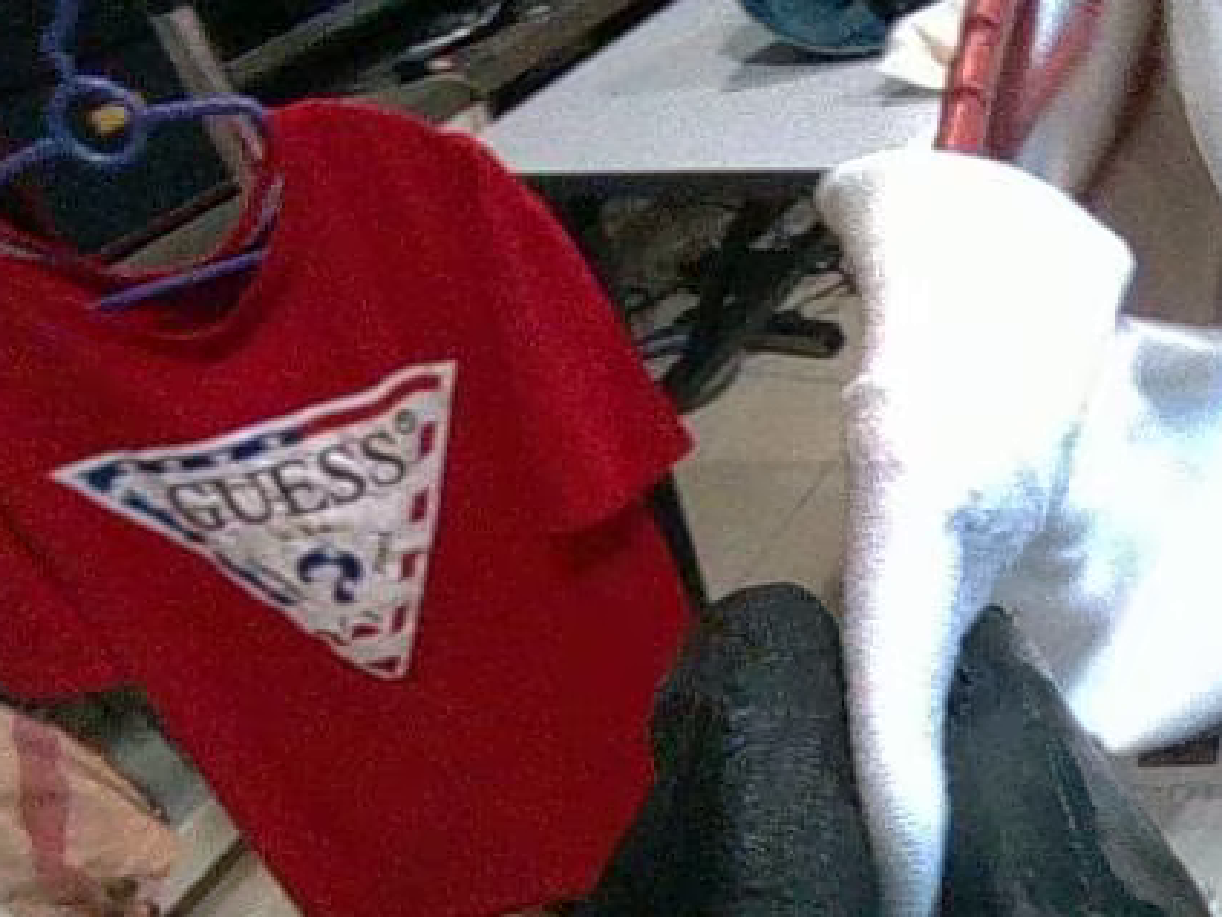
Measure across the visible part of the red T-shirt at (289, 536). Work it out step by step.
Real size: about 43.1 cm
Endpoints: (30, 697), (621, 332)
Apparent size = sqrt((621 - 30)^2 + (697 - 332)^2) = 695 px
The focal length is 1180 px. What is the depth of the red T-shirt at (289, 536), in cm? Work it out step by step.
Distance from the camera = focal length * real size / apparent size = 1180 * 43.1 / 695 = 73.2 cm
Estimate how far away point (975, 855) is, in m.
0.06
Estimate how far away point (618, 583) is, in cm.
80.9
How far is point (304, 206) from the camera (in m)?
0.62
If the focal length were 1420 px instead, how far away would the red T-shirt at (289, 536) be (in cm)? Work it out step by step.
Distance from the camera = focal length * real size / apparent size = 1420 * 43.1 / 695 = 88.1 cm
